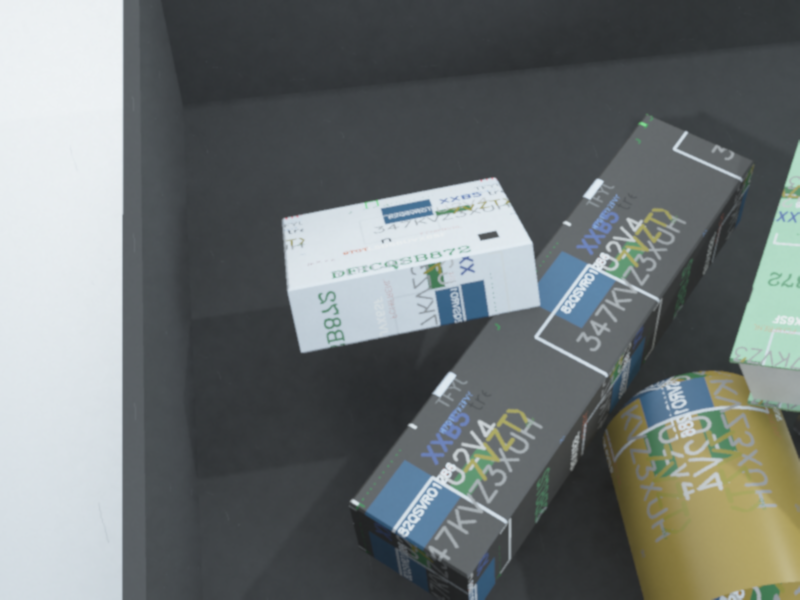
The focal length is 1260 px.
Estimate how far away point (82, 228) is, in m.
0.554
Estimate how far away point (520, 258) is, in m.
0.430
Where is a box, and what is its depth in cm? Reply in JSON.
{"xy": [407, 264], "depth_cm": 42.8}
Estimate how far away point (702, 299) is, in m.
0.522
